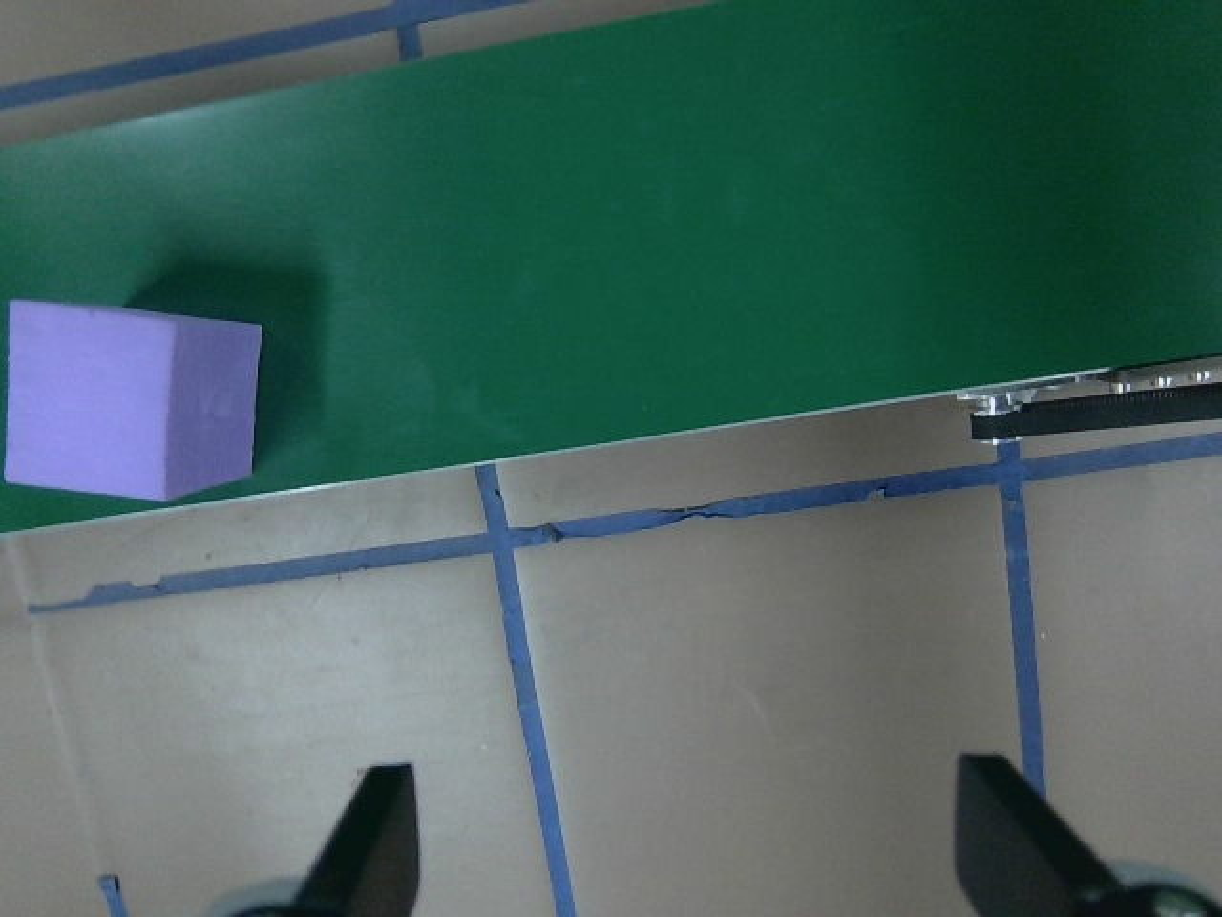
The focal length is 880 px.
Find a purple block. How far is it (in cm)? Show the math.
Location: (128, 400)
Edges: (122, 495), (136, 310)
Size in pixels = √((136 - 122)² + (495 - 310)²) = 186 px
Actual size ≈ 6.2 cm
Depth = focal length × actual size / size in pixels = 880 × 6.2 / 186 = 29.3 cm
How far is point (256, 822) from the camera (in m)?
0.466
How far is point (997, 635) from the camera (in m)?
0.419
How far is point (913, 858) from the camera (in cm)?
44.1
